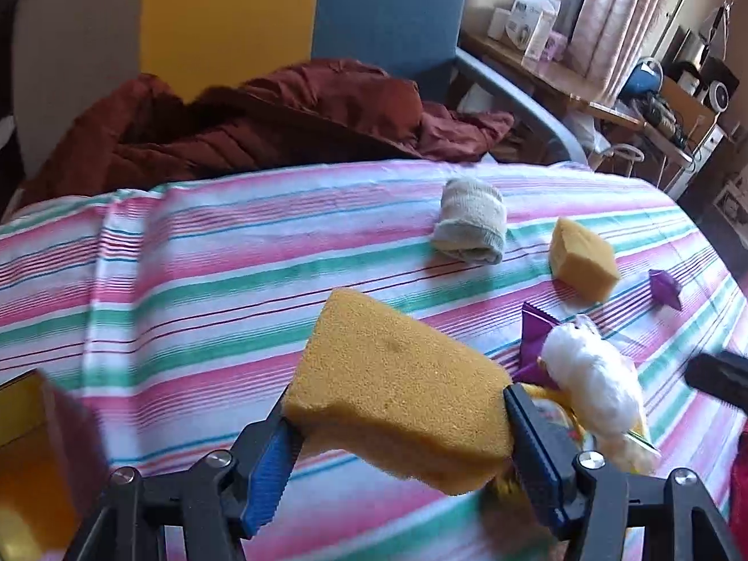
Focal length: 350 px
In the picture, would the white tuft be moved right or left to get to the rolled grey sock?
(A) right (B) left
B
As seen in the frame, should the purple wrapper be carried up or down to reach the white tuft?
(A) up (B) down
B
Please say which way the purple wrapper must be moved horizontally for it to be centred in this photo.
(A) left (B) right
A
